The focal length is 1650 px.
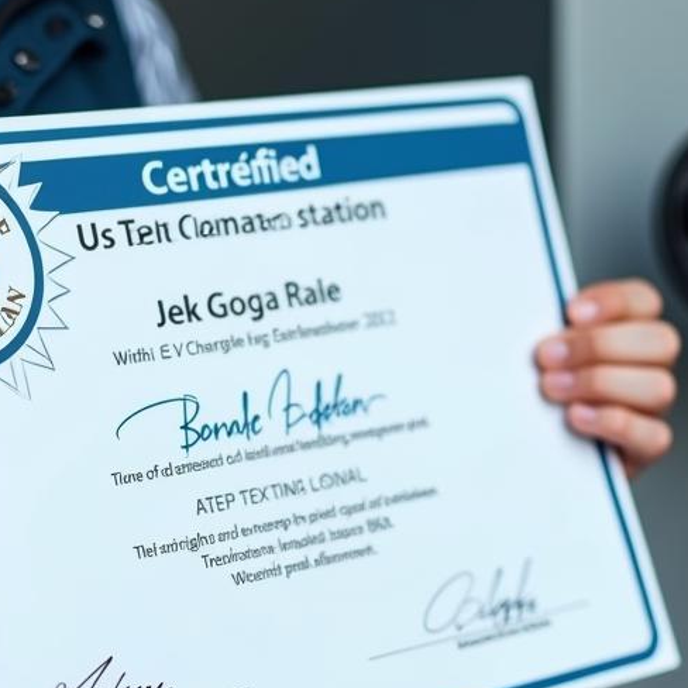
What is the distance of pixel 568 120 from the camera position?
1275 millimetres

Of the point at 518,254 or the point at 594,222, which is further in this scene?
the point at 594,222

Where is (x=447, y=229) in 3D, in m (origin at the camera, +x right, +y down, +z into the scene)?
(0.06, -0.07, 0.99)

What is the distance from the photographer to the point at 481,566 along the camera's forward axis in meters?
0.97

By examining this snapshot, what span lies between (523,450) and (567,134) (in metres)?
0.36

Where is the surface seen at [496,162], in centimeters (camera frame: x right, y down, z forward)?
(9, -11, 102)

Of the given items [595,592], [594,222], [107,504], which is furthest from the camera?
[594,222]

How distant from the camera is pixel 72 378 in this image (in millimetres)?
838

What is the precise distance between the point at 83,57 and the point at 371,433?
1.09ft

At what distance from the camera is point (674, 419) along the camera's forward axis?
4.37ft

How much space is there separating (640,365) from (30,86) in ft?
1.35

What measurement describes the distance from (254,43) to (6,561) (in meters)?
0.86

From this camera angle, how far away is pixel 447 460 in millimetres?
968

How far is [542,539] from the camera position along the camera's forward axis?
3.25 ft

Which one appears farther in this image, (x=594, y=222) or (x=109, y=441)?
(x=594, y=222)

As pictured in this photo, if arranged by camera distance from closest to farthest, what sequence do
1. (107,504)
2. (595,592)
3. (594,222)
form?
(107,504) → (595,592) → (594,222)

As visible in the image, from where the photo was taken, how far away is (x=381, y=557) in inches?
36.5

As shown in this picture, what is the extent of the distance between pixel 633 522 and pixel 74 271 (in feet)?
1.29

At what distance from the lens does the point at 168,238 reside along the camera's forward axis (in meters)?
0.89

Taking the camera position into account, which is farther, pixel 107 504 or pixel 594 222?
pixel 594 222

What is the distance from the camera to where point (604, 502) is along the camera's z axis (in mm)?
1023

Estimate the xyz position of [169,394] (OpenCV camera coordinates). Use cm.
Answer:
(-9, 3, 87)

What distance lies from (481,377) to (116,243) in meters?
0.25
